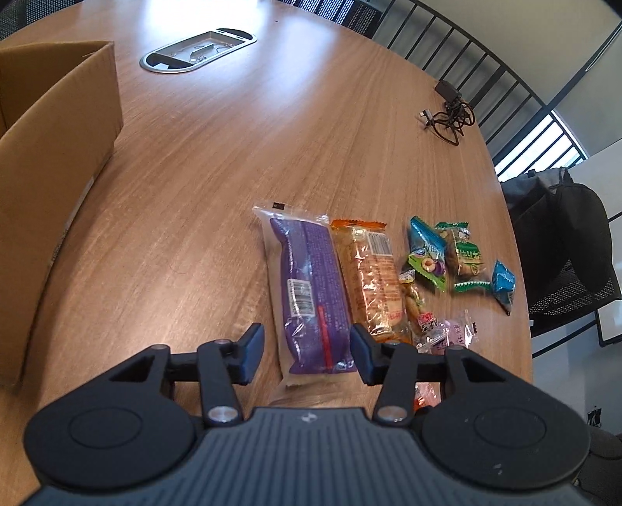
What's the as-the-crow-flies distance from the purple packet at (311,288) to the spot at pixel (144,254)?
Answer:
~11.2 centimetres
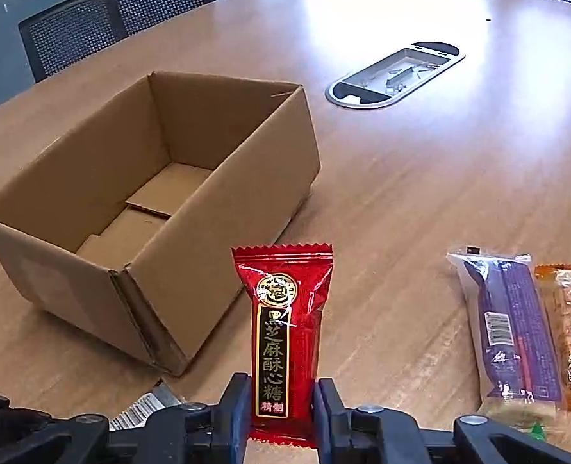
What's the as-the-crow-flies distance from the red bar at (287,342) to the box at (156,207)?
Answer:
~29.6 centimetres
